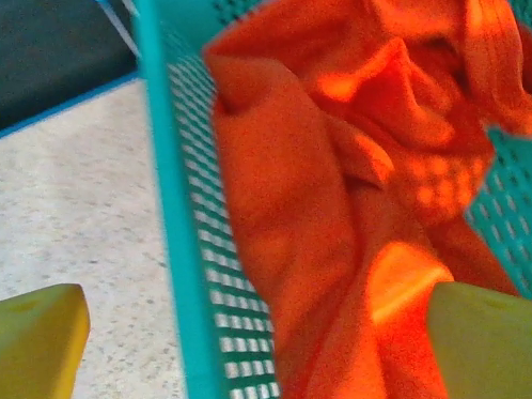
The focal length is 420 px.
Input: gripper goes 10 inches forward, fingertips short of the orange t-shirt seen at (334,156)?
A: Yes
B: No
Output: B: No
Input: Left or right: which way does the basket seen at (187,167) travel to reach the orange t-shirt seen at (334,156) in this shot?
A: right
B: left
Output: A: right
